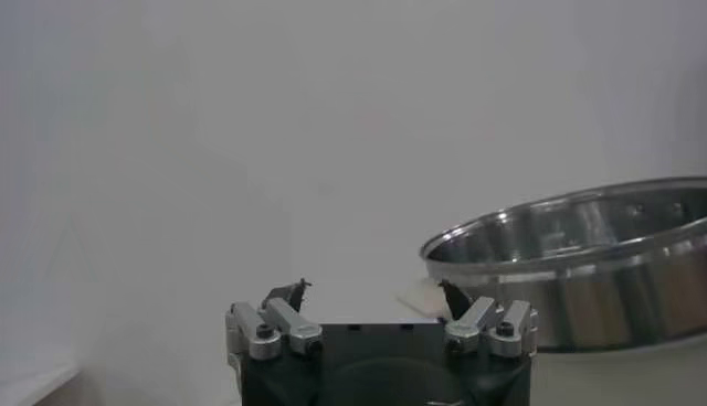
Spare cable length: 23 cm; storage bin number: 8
> Is point (35, 156) located more distant from the camera compared to point (664, 342)? Return a boolean.
True
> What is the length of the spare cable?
23 cm
> How far is point (339, 320) from me, looking through this camera? Roughly is fine. Tell me briefly.
It's about 27 in away.
> What distance separates point (162, 143) from the camera? Roughly is fine. Tell me briefly.
About 24 in.
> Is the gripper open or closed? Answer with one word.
Open
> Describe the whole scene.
A black gripper with silver metal linkages reaches in from the bottom edge, in front of a plain pale background. On the right is a shiny round metal pot or pan with its rim tilted, and a small pale object sits beside it, partly behind the gripper. Part of a white flat surface shows in the lower left corner.
> Could you estimate how far the spot at (586, 259) is from the camera? Roughly is fine. Tell me briefly.
It's about 10 in away.
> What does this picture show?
It shows a robot gripper in front of a plain pale background, with a shiny metal pot or pan on the right.
